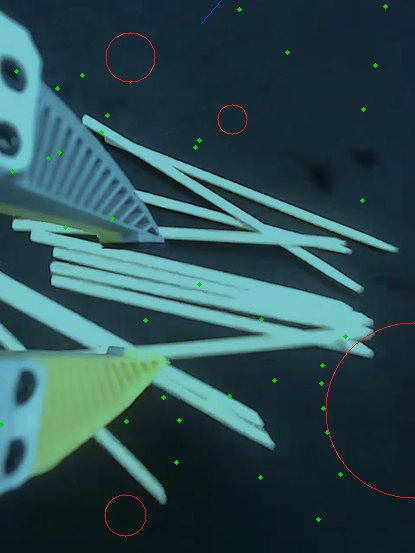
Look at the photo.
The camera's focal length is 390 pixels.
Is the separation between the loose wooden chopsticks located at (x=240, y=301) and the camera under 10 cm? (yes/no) No.
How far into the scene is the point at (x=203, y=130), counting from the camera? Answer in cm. 24.3 cm.
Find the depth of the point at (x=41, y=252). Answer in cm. 22.7 cm.
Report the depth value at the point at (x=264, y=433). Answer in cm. 23.0 cm.
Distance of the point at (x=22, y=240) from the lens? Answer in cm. 22.7 cm.
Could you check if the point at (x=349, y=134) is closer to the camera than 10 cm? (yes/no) No.
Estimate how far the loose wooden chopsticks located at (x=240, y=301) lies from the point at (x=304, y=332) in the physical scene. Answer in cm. 4.4 cm.
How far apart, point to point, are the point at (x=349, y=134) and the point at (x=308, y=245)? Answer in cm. 7.9 cm.
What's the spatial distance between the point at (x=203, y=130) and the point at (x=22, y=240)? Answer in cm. 12.5 cm.
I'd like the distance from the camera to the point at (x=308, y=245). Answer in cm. 24.3 cm.
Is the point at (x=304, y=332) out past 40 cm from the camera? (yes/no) No.
